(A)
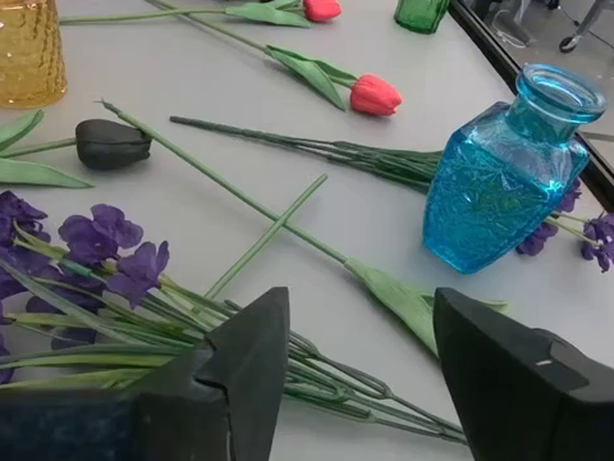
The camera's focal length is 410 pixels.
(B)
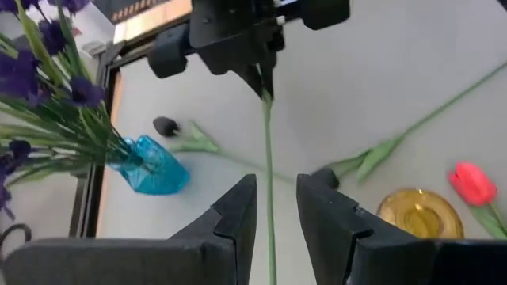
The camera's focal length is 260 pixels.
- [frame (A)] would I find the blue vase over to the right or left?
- Right.
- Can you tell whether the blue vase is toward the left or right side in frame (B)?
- Left.
